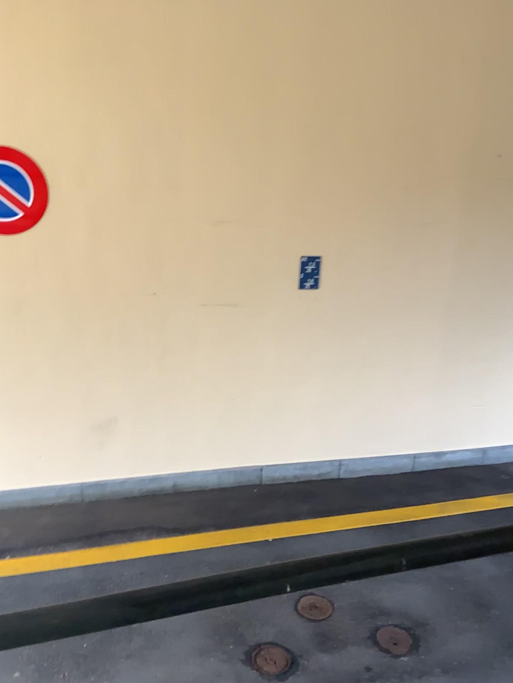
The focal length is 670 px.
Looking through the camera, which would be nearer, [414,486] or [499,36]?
[499,36]

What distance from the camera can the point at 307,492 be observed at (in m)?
4.76

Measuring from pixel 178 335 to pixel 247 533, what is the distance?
137 cm

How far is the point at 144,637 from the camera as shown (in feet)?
11.0

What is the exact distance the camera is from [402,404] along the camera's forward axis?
492 cm

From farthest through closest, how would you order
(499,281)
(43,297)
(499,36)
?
(499,281)
(499,36)
(43,297)

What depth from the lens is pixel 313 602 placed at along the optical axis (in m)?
3.63

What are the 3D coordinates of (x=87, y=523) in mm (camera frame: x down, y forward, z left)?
(1172, 4254, 1086)

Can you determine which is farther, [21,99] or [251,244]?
[251,244]

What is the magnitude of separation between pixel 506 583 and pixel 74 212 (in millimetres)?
3343

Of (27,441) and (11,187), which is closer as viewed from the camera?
(11,187)

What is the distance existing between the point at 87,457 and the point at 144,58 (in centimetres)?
251

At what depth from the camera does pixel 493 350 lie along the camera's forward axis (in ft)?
16.2

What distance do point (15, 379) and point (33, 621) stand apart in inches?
139

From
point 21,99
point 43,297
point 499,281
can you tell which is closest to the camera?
point 21,99

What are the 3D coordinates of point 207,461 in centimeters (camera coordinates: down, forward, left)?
(84, 465, 35)

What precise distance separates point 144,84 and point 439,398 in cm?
299

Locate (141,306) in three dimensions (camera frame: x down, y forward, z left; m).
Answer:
(-0.22, 4.22, 0.73)

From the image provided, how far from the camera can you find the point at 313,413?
4776mm

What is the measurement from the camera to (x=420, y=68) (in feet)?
13.9

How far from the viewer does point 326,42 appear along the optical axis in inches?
159

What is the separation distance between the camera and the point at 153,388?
14.5 ft

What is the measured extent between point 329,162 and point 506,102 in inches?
50.5
